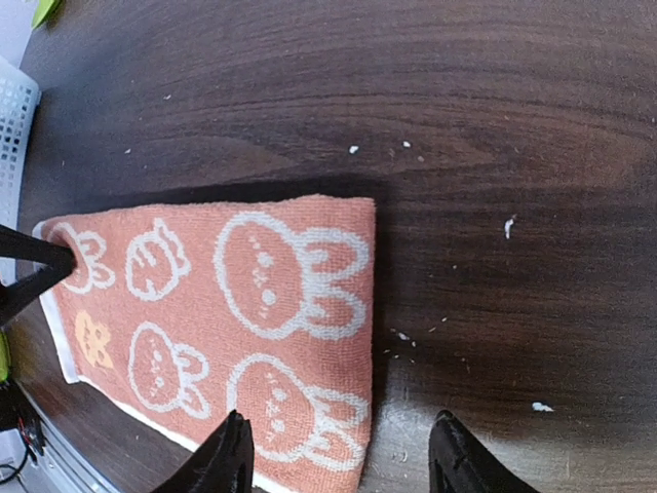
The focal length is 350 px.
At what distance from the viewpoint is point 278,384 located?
132mm

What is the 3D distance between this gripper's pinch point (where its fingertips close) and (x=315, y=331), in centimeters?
3.9

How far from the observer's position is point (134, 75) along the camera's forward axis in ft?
0.669

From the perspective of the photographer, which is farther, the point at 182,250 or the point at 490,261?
the point at 182,250

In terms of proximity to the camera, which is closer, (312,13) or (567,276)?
(567,276)

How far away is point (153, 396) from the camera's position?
163mm

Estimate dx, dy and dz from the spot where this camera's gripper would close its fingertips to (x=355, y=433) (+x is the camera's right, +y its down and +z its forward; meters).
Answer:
(0.007, 0.017, 0.027)

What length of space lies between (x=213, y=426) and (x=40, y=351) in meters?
0.296

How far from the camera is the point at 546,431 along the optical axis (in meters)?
0.102

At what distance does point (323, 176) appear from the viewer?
0.463 ft

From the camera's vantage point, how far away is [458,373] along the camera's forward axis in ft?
0.386

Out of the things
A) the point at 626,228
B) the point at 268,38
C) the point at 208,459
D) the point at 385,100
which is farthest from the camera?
the point at 268,38

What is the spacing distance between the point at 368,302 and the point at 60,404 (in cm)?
36.1

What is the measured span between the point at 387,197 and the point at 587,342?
94 mm

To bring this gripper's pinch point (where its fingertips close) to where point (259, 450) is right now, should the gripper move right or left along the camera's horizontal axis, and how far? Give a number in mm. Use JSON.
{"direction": "left", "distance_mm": 35}

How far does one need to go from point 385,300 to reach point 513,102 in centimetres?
9.0

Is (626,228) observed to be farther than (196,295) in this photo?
No

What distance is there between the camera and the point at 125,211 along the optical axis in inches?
6.51

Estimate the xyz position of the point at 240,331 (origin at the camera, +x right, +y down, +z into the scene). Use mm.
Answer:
(-39, 36, 139)

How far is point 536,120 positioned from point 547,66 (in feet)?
0.081

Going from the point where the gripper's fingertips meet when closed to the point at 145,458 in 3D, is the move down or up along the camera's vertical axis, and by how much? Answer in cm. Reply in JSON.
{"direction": "down", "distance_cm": 10.1}

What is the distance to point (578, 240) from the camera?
0.102m

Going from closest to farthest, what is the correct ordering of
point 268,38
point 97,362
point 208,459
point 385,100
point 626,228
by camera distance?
point 208,459
point 626,228
point 385,100
point 268,38
point 97,362

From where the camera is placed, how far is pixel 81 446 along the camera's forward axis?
24.3 centimetres

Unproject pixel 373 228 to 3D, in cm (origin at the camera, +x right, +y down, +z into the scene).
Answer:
(1.4, -0.5, 12.0)

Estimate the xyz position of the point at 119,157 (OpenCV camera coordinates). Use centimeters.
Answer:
(-14.8, -6.0, 20.4)

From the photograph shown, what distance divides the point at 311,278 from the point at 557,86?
11.8 centimetres
